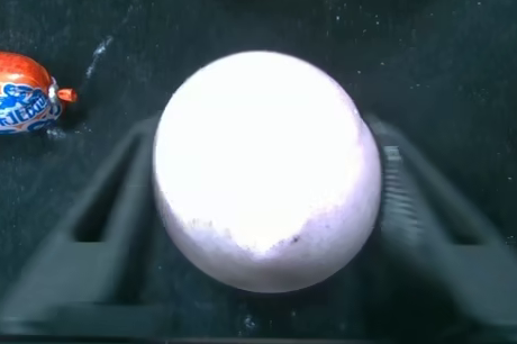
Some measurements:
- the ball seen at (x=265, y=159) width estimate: 6 centimetres
